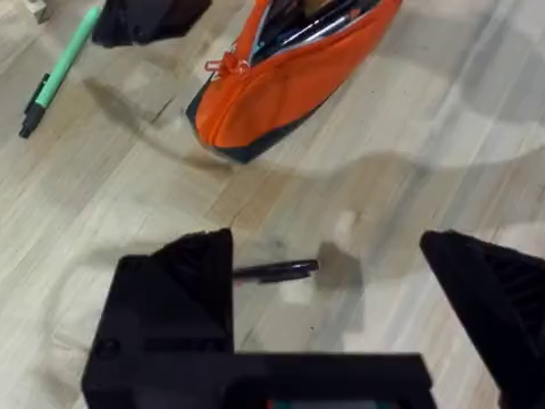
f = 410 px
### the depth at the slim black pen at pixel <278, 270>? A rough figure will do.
37 cm.

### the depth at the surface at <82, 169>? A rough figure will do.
36 cm.

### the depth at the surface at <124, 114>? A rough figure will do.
37 cm.

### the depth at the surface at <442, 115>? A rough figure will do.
44 cm.

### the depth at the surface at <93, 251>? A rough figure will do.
34 cm.

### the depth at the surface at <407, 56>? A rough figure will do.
45 cm.

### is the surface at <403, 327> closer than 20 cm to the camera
No.

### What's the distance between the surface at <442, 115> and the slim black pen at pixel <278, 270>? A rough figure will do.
24 cm.

